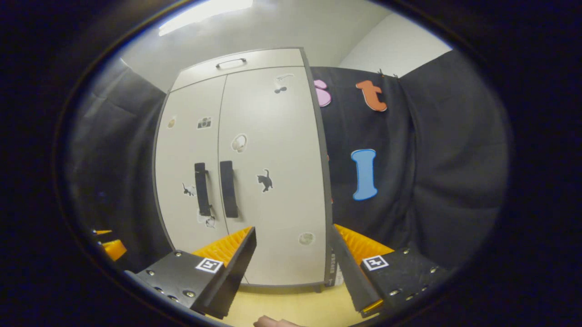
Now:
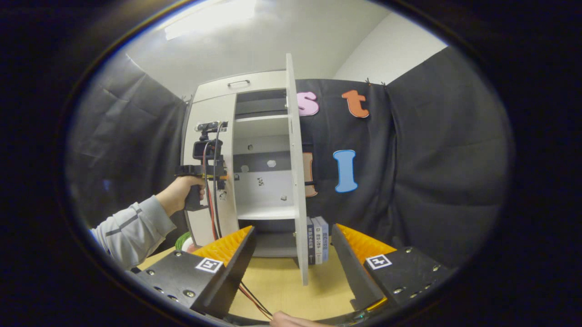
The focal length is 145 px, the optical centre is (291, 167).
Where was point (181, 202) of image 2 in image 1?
moved
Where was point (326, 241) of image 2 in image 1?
hidden
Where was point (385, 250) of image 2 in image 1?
on the gripper
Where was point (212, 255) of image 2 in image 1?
on the gripper
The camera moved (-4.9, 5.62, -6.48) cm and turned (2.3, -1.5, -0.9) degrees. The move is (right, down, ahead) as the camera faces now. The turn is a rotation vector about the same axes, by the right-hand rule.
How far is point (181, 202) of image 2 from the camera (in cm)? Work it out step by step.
Same point in image 1: it moved, so can't triangulate
Depth ≈ 24.4 cm
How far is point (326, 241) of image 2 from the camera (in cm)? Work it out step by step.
Same point in image 1: hidden, so can't triangulate
Depth ≈ 62.4 cm
